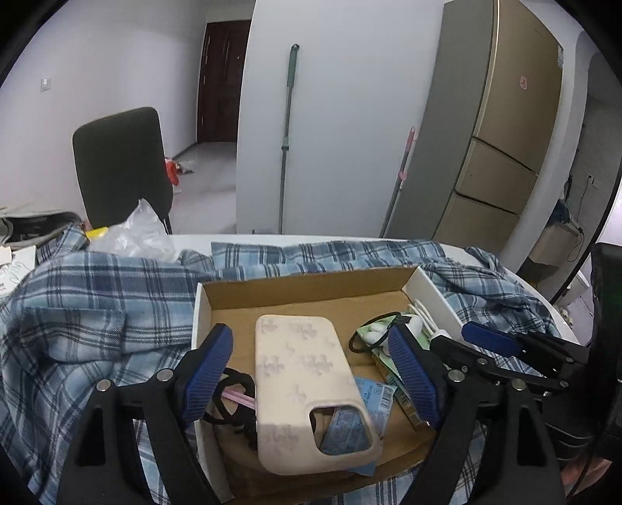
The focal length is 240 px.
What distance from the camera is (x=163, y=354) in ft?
0.559

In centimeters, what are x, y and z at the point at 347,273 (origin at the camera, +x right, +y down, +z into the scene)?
(3.7, 1.1, 23.9)

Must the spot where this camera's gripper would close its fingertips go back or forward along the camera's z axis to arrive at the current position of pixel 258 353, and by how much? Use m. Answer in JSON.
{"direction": "forward", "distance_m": 0.038}

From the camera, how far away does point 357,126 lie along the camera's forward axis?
1065 millimetres

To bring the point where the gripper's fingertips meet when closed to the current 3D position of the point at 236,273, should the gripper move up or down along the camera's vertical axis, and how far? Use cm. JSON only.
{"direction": "up", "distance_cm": 2.2}

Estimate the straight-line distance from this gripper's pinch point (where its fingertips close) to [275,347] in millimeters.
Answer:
62

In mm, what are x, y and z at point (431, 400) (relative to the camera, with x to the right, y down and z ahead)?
(41, 47, 64)

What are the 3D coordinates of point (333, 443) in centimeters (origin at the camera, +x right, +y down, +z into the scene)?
(1.5, 12.1, 12.6)

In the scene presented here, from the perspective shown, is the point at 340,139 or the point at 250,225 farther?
the point at 250,225

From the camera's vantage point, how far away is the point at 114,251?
7.01 inches

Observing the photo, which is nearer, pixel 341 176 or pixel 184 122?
pixel 341 176

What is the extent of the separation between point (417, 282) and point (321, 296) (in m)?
0.117

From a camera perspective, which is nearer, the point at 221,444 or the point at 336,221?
the point at 221,444

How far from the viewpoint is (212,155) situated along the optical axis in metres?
2.917

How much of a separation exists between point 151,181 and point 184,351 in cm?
84.7

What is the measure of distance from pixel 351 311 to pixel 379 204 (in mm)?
1233

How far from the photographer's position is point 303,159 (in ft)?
3.833

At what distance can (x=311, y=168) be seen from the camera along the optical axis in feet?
3.942

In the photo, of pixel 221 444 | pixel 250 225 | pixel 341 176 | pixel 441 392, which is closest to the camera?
pixel 441 392

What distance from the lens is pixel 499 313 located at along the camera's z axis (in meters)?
0.282

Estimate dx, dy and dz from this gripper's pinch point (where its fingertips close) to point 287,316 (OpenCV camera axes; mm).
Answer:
(-22, 16, 87)

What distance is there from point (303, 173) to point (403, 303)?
109.2 centimetres

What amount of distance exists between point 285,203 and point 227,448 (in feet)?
4.237

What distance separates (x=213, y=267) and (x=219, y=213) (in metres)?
1.716

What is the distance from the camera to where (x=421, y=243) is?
387 mm

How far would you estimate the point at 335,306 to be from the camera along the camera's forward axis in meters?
0.251

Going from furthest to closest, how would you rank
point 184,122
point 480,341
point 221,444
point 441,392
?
point 184,122 → point 480,341 → point 221,444 → point 441,392
